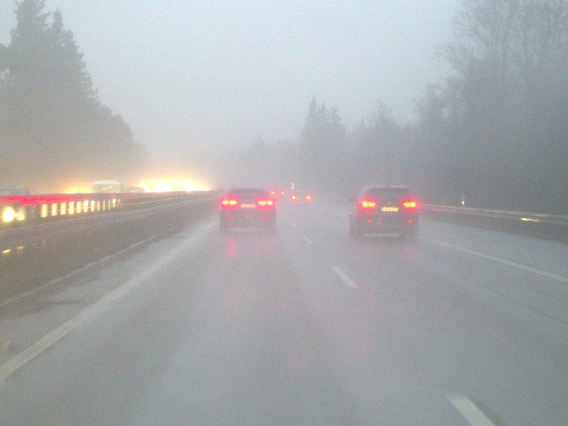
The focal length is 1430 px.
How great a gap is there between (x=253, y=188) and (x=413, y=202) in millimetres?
6408

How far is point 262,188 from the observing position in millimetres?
46039

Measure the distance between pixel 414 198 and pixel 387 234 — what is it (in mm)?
1309

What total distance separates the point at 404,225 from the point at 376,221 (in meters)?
0.84

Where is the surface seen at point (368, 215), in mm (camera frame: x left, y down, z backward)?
(-2478, 66, -41944)

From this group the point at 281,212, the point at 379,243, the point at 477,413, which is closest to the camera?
the point at 477,413

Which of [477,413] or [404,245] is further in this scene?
[404,245]

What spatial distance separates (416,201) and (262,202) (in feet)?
20.2

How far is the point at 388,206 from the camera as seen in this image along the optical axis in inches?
1649

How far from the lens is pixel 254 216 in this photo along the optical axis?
46081 mm

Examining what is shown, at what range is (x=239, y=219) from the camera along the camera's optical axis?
46060mm

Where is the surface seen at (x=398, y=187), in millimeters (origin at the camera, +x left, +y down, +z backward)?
(-3331, -748, -41853)

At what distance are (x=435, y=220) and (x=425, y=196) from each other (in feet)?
2.47

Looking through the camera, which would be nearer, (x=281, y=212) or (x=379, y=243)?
(x=379, y=243)

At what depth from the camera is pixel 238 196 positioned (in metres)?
46.1

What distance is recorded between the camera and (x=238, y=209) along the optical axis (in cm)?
4609

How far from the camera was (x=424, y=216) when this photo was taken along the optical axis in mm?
41883

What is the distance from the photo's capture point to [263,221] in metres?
46.1

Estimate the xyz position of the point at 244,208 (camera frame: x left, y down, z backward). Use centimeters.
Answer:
(127, -16, -4609)

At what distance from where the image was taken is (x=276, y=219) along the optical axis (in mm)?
46065

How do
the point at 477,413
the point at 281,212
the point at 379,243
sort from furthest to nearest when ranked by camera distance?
the point at 281,212, the point at 379,243, the point at 477,413

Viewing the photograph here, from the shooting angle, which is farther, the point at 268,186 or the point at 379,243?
the point at 268,186

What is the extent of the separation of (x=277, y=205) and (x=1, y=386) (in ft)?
115
